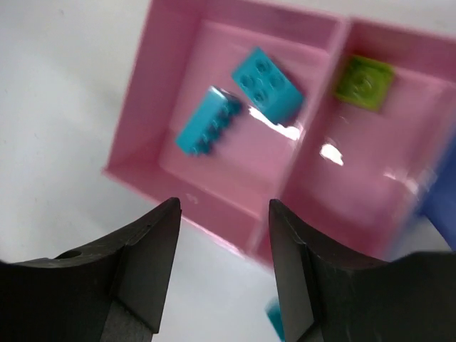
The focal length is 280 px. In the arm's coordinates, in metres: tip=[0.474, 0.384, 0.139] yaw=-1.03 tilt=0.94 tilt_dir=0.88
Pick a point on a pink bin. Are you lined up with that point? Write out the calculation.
Pink bin: at (349, 167)
Going straight down, the gripper lands at: (280, 189)
Gap right in the picture ≈ 0.057 m
Gap up in the picture ≈ 0.019 m
Picture right, in the arm's axes = (cos(yaw), sin(yaw)) = (cos(-1.03), sin(-1.03)) = (0.515, -0.857)
Picture up, in the arm's axes = (-sin(yaw), cos(yaw)) = (0.857, 0.515)
Move = gap right × picture right + gap up × picture up = 0.057 × (0.515, -0.857) + 0.019 × (0.857, 0.515) = (0.046, -0.039) m
New position = tip + move = (0.474, 0.384) + (0.046, -0.039) = (0.520, 0.345) m
Length of the move = √(0.046² + (-0.039)²) = 0.060 m
Lined up (within 0.02 m)? 0.060 ≥ 0.02, so no
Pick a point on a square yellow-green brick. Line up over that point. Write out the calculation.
Square yellow-green brick: at (366, 80)
Going straight down, the gripper lands at: (280, 189)
Gap right in the picture ≈ 0.070 m
Gap up in the picture ≈ 0.084 m
Picture right, in the arm's axes = (cos(yaw), sin(yaw)) = (cos(-1.03), sin(-1.03)) = (0.515, -0.857)
Picture up, in the arm's axes = (-sin(yaw), cos(yaw)) = (0.857, 0.515)
Move = gap right × picture right + gap up × picture up = 0.070 × (0.515, -0.857) + 0.084 × (0.857, 0.515) = (0.108, -0.017) m
New position = tip + move = (0.474, 0.384) + (0.108, -0.017) = (0.582, 0.367) m
Length of the move = √(0.108² + (-0.017)²) = 0.109 m
Lined up before moving (within 0.02 m)? 0.109 ≥ 0.02, so no
